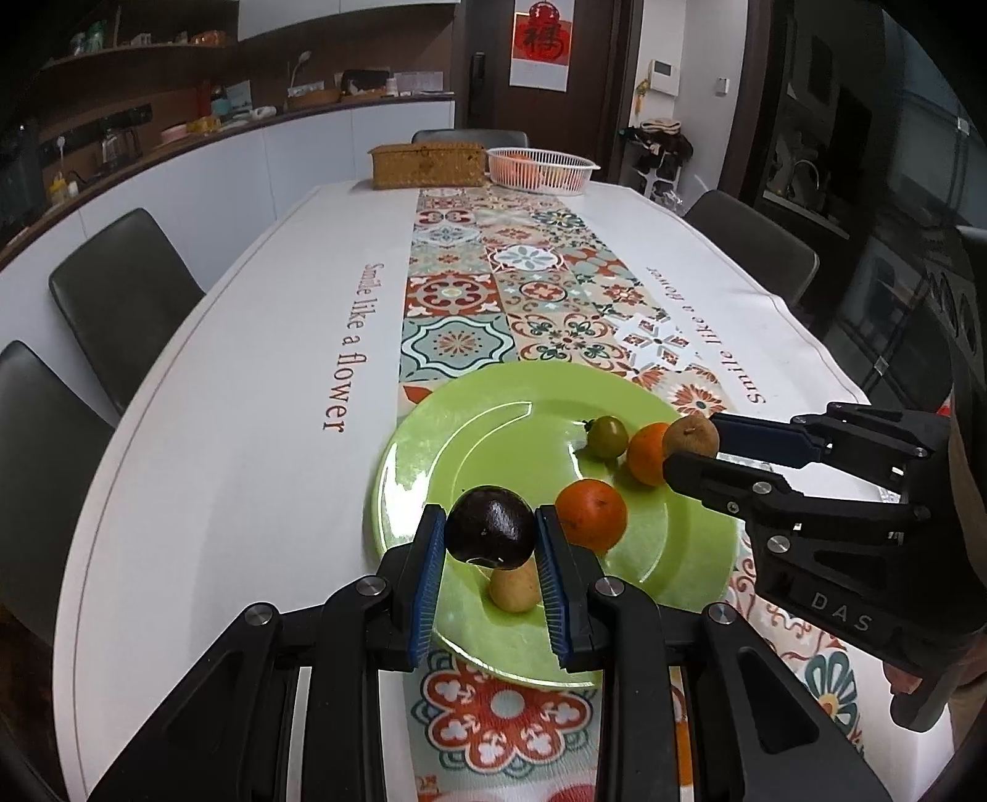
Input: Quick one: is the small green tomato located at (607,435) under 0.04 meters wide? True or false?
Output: true
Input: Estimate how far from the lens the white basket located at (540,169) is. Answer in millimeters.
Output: 670 millimeters
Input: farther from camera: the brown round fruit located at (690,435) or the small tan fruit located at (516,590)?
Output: the small tan fruit
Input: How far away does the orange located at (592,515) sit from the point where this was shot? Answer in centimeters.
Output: 18.0 centimeters
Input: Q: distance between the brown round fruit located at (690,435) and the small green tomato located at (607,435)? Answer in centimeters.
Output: 9.0 centimeters
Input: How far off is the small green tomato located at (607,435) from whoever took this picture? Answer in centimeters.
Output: 23.0 centimeters
